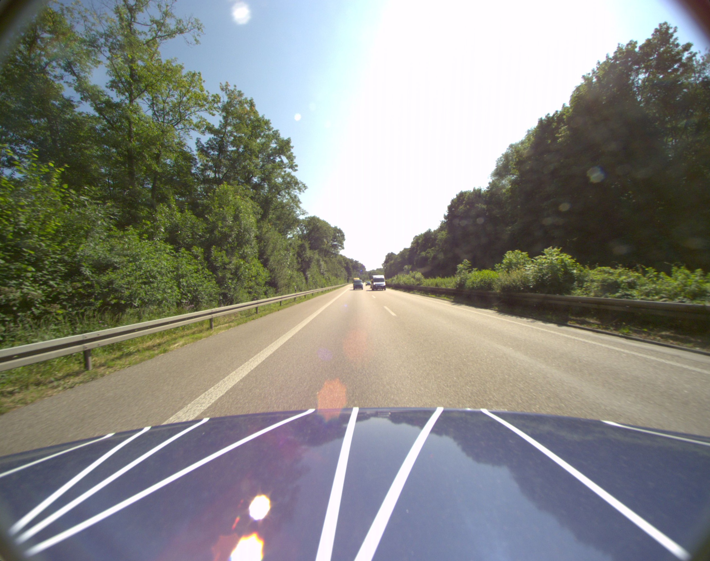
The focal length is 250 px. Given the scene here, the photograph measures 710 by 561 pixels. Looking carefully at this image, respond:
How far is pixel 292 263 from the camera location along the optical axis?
2864 centimetres

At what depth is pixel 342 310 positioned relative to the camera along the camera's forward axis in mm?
14453

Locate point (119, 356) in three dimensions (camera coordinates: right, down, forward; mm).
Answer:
(-6201, 1903, 6527)

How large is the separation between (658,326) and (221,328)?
1287cm

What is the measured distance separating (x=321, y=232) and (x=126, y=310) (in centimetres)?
7312

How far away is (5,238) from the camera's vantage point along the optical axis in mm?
5851

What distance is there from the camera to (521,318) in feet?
30.9

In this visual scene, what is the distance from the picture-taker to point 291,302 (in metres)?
20.7

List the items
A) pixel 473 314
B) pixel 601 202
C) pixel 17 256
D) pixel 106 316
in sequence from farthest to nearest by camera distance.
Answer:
pixel 601 202 > pixel 473 314 > pixel 106 316 > pixel 17 256

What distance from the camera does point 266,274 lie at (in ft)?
67.0

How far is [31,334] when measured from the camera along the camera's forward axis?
5836mm

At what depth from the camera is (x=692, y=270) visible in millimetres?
17772

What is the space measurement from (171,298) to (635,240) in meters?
32.5

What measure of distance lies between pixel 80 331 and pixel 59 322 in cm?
92

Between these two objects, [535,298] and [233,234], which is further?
[233,234]

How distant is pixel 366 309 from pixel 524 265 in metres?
8.77

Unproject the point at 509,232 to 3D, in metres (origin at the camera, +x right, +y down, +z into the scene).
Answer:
(24.61, -8.21, 40.03)

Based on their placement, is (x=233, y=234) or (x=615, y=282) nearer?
(x=615, y=282)

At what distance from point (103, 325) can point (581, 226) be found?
35.3 m

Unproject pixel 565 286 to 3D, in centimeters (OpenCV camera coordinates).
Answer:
(765, 10, 913)

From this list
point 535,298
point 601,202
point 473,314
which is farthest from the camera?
point 601,202

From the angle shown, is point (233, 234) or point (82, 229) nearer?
point (82, 229)

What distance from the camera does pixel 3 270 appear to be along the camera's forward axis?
5.61 metres
